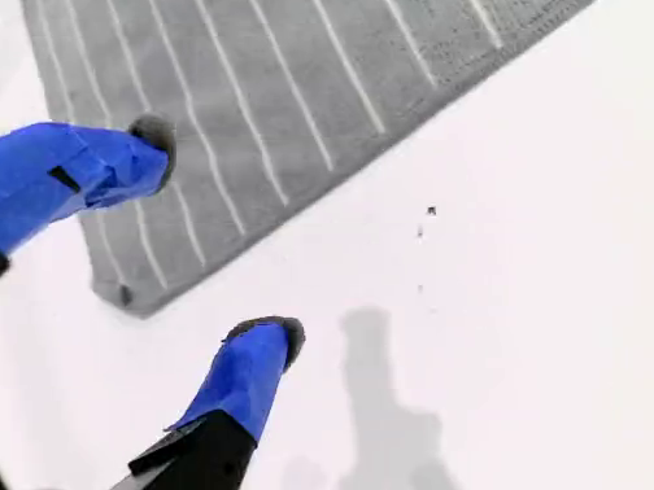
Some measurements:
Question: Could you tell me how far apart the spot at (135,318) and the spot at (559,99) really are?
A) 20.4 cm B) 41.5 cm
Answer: A)

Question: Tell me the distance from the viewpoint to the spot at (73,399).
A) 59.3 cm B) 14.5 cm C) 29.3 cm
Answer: C)

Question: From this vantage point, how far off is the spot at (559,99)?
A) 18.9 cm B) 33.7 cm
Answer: A)

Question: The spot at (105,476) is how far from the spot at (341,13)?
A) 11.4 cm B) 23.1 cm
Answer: B)

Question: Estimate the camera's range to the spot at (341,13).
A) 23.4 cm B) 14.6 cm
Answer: A)

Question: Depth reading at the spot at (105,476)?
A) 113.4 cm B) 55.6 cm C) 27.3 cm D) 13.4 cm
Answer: C)

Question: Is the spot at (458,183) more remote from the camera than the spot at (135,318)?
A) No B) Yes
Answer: A)

